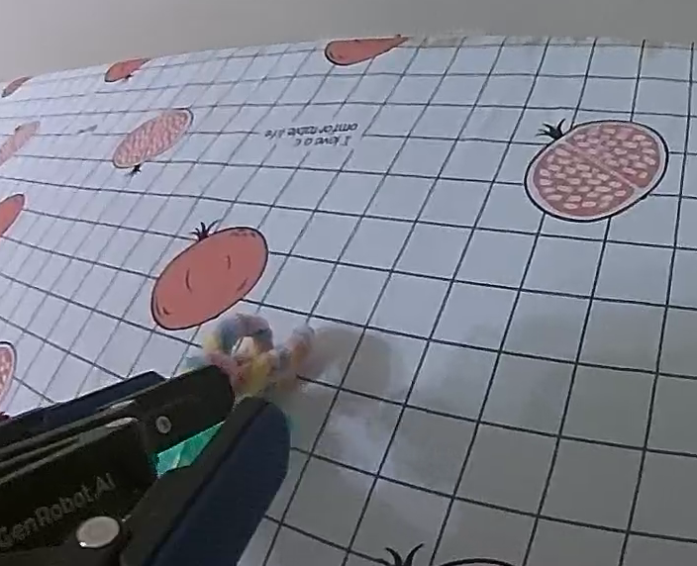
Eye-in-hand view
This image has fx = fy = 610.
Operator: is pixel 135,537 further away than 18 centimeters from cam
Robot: no
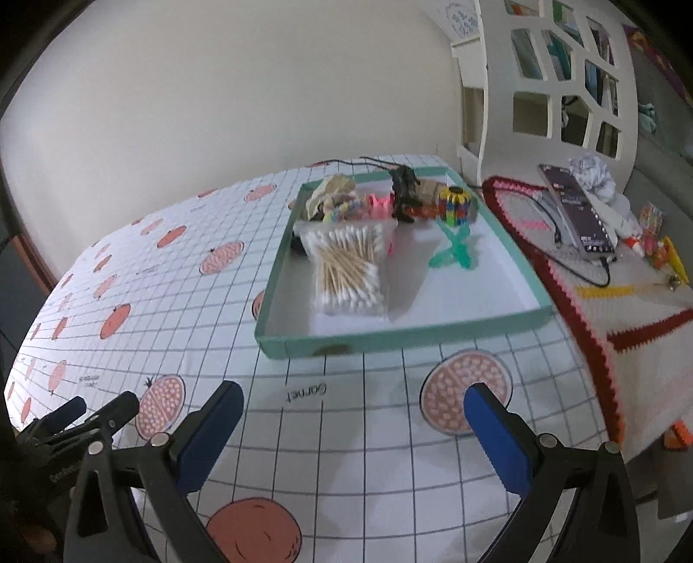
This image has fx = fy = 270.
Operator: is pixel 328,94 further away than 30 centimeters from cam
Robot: yes
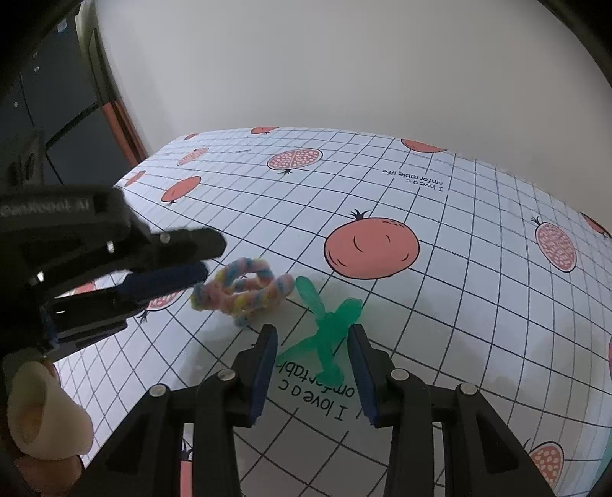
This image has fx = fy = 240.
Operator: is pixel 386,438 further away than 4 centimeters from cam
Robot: yes
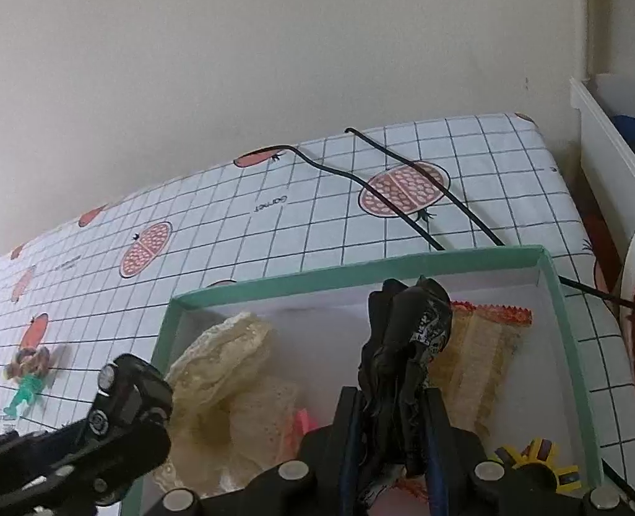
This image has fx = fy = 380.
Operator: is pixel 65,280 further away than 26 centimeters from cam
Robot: yes
